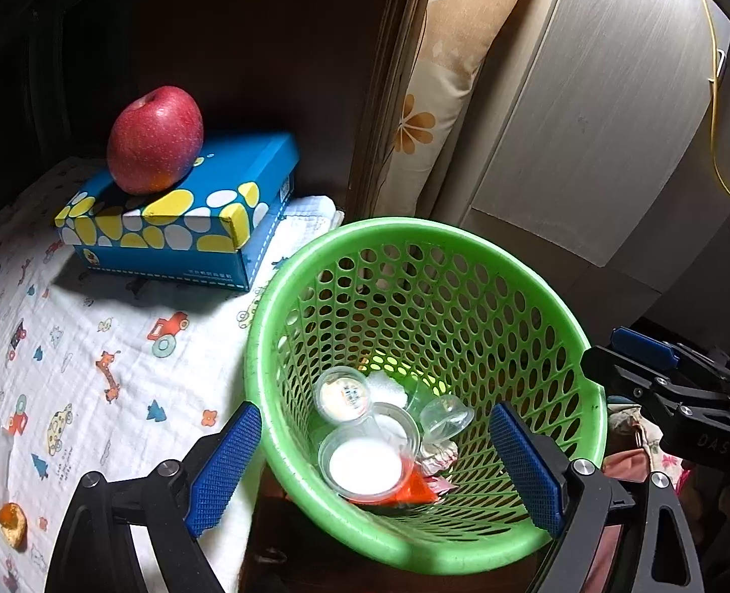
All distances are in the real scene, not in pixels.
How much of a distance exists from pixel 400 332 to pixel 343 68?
0.29 metres

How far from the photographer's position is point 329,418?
0.31 m

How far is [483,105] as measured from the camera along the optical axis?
1.746 feet

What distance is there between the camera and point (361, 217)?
0.41 m

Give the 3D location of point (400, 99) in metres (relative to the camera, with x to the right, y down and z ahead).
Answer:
(0.067, -0.391, 0.521)

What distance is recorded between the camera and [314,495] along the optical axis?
0.388 ft

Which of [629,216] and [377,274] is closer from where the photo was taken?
[377,274]

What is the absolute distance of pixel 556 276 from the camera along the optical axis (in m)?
0.63

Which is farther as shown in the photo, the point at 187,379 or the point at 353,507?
the point at 187,379

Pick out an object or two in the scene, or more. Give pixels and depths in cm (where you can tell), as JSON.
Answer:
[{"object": "cartoon-print sheet", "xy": [97, 351]}, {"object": "blue spotted tissue box", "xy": [192, 214], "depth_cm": 18.4}, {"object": "orange wrapper", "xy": [414, 488], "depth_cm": 25.8}, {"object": "grey cabinet", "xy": [600, 119], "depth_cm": 34.7}, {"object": "green perforated basket", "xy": [550, 325], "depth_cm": 25.0}, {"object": "clear round plastic lid", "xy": [366, 467]}]

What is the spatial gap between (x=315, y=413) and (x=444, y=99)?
564mm

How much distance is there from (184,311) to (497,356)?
310 mm

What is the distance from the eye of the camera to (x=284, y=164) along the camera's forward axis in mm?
266

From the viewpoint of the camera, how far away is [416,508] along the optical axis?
0.27 m

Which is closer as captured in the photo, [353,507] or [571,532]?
[571,532]

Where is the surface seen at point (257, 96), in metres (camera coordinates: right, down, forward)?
(-0.111, -0.210, 0.259)

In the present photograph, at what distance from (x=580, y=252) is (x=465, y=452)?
50.7 centimetres

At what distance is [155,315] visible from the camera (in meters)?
0.22
